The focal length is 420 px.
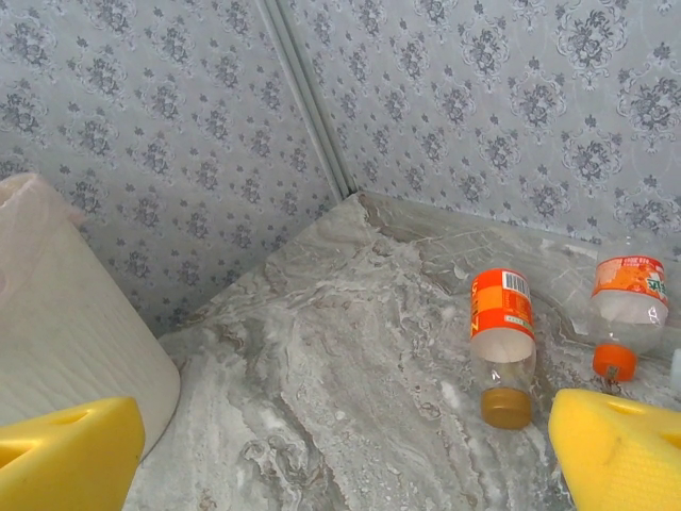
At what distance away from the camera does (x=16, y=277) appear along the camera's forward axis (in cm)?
35.5

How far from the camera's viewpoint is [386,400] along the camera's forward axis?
42.5 cm

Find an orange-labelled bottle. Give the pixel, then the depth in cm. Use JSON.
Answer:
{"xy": [503, 346], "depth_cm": 37.3}

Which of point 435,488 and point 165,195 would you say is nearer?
point 435,488

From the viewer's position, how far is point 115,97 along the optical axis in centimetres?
59.8

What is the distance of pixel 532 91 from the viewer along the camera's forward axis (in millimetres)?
465

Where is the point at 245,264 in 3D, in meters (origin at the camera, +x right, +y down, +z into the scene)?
(-0.186, 0.016, 0.798)

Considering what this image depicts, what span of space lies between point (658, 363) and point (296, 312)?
41.2cm

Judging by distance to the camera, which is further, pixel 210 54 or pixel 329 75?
pixel 329 75

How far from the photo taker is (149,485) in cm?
44.0

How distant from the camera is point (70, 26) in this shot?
1.793 ft

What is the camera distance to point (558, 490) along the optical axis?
0.310m

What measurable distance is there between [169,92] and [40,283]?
38.5 cm

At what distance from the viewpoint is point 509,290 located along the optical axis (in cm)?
40.2

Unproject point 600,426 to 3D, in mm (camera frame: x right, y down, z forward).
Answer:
(48, 32, 77)

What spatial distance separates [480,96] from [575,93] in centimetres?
11.7

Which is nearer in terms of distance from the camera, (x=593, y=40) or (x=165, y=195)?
(x=593, y=40)

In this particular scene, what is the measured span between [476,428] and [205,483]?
274 mm
